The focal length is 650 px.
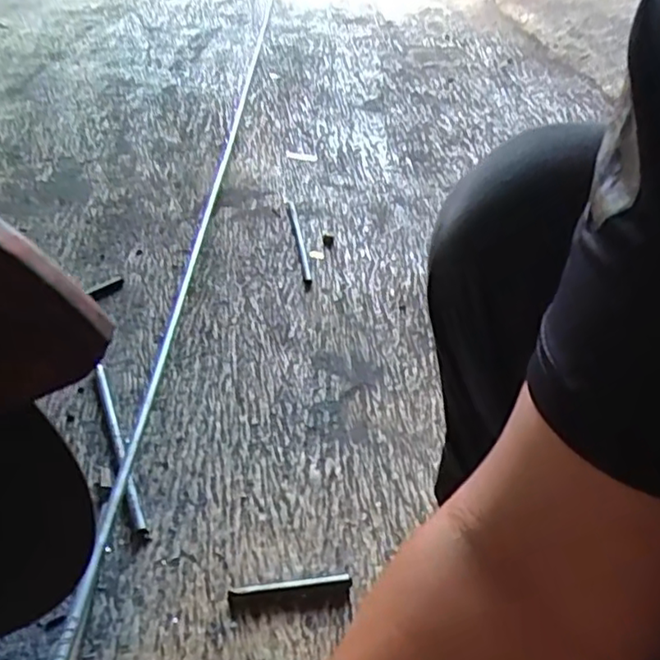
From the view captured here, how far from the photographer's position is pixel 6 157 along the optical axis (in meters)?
1.26

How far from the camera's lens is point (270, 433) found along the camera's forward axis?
739 mm

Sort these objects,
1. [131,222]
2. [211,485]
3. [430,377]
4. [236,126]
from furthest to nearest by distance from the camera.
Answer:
[236,126] > [131,222] > [430,377] > [211,485]

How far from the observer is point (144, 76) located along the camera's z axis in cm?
167.5

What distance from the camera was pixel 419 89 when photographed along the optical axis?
163.9cm

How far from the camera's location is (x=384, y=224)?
3.661ft

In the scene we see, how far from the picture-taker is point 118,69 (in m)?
1.71

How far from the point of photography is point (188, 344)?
2.786 feet

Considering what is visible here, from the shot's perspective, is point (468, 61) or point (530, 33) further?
point (530, 33)

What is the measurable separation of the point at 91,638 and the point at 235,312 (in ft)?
1.50

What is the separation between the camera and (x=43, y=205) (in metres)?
1.12

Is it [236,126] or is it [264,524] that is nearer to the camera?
[264,524]

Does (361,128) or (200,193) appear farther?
(361,128)

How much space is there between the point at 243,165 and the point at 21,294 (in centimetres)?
108.8

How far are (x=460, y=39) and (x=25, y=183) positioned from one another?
4.754ft

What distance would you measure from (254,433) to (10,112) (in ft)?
3.75

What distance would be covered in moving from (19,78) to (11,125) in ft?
1.15

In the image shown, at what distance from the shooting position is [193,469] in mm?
696

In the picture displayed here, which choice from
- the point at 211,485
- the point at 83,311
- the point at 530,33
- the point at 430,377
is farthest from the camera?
the point at 530,33

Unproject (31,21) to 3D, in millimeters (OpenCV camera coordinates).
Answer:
(-968, -1000, 2105)

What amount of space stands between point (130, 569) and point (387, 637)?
405mm

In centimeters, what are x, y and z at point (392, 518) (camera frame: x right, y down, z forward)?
(6.4, 19.3, 66.4)

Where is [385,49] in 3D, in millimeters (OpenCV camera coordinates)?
(161, -813, 1881)
